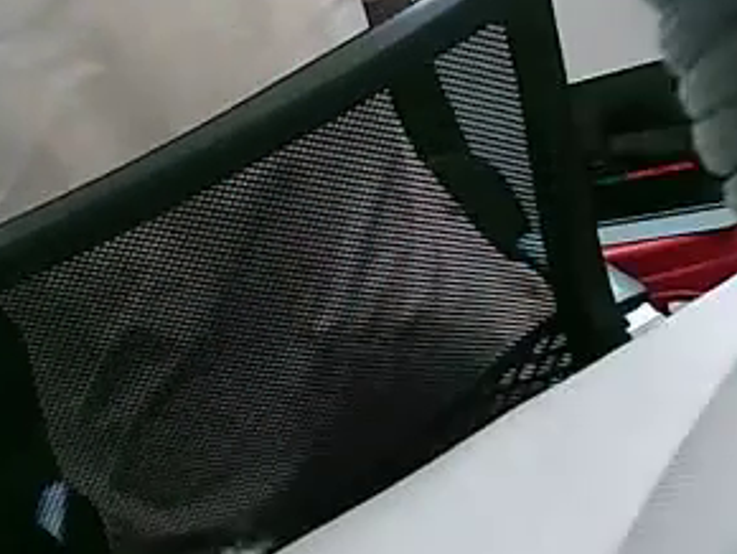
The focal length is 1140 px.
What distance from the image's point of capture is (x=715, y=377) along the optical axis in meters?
0.468

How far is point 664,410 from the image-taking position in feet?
1.529

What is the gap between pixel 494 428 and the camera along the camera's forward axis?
52.2 centimetres

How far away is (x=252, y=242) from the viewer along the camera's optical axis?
0.611 m

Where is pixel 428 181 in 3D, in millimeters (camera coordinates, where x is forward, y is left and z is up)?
(646, -33, 52)

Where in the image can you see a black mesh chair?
[263, 293]

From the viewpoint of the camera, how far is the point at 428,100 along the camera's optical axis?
2.063 ft

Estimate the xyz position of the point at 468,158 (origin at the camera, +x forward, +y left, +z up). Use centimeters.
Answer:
(65.0, -5.5, 6.5)

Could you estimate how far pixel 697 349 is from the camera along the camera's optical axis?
0.492 metres

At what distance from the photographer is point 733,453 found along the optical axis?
0.420 metres

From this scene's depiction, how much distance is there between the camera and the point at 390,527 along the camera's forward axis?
1.625 ft
